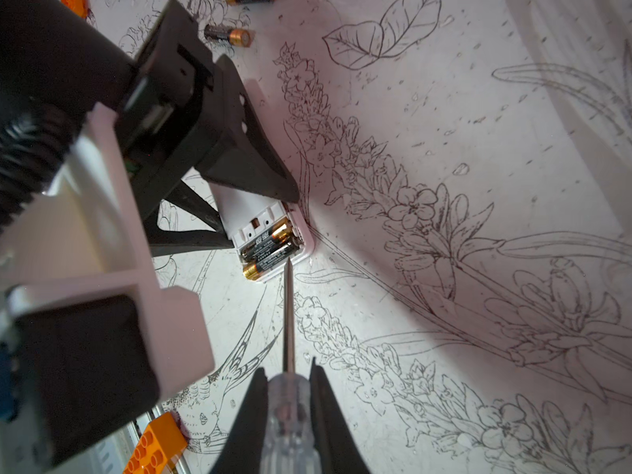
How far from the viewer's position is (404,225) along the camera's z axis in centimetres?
14.8

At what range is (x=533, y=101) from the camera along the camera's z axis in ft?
0.418

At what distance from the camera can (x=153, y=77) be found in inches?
3.06

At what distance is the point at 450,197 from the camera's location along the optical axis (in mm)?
140

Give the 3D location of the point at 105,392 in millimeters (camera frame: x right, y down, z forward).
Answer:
(-48, 33, 57)

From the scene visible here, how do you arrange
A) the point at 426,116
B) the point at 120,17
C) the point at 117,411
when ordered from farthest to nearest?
the point at 120,17, the point at 426,116, the point at 117,411

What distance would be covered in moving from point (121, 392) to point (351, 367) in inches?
4.95

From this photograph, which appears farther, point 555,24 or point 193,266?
point 193,266

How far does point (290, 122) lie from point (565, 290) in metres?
0.161

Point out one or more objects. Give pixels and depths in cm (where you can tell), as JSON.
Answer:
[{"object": "loose battery", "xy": [229, 34], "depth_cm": 19.0}, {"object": "tabletop", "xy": [448, 123], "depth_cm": 14.0}, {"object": "screwdriver", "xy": [288, 313]}]

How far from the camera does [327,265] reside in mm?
166

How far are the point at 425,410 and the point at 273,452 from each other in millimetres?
111

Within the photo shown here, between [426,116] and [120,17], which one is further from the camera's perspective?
[120,17]

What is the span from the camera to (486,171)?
13.4 centimetres

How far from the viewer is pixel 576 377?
12.2 centimetres

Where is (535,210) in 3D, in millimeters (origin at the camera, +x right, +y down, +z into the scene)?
(94, -11, 127)

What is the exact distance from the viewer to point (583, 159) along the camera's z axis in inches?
4.77

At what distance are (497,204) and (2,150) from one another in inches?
7.06
